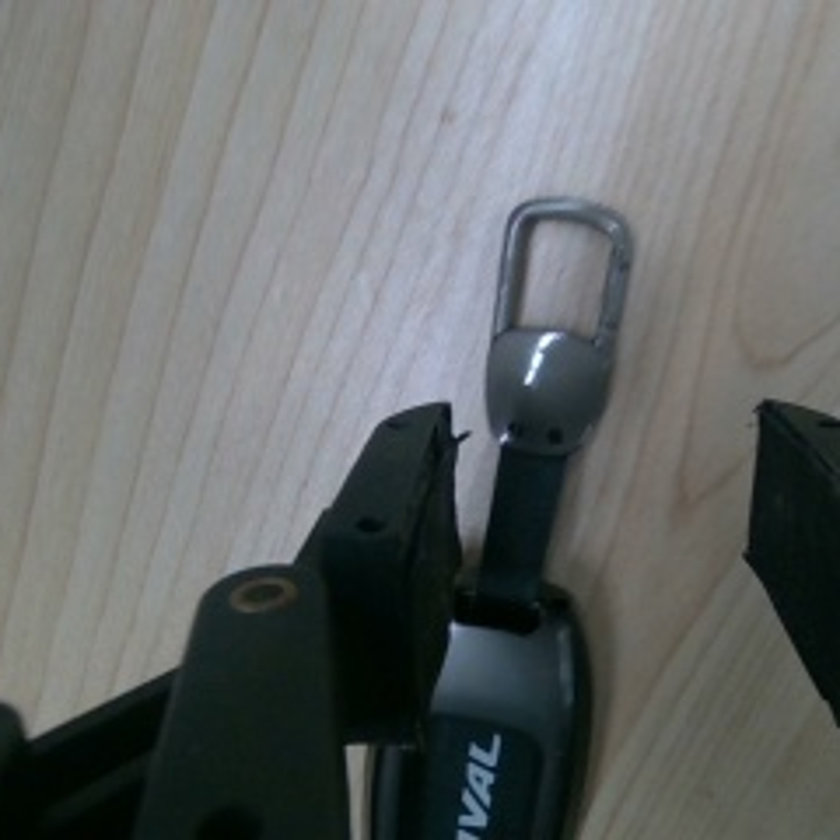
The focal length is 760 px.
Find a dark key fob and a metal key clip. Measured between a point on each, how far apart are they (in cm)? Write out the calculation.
Dark key fob: at (484, 785), depth ~ 14.3 cm
Metal key clip: at (547, 376), depth ~ 13.0 cm
Gap in the image plane ~ 7.7 cm
Depth gap = 14.3 - 13.0 = 1.3 cm
Distance = sqrt(gap in the image plane**2 + depth gap**2) = sqrt(7.7**2 + 1.3**2) = 7.8 cm
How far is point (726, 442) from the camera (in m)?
0.14
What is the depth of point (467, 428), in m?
0.14
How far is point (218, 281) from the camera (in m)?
0.14
